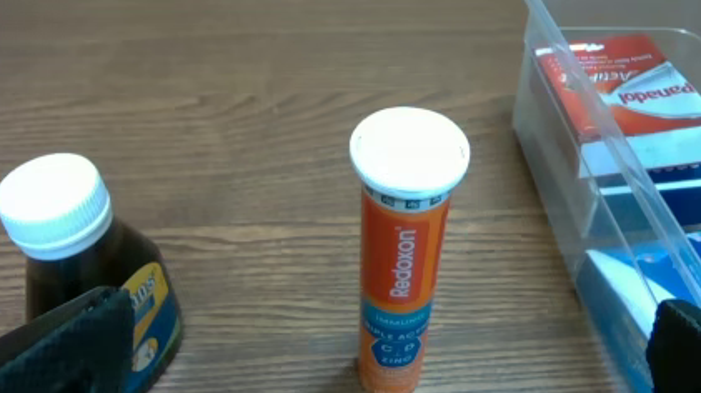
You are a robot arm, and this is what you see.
Suppose a camera move to centre the white cap seen at (52, 198) is too small. Which side of centre will the white cap seen at (52, 198) still be on, left or right?

left

If the robot turned its wrist camera as little as possible so that the bottle seen at (85, 250) just slipped out of view, would it turn left or right?

right

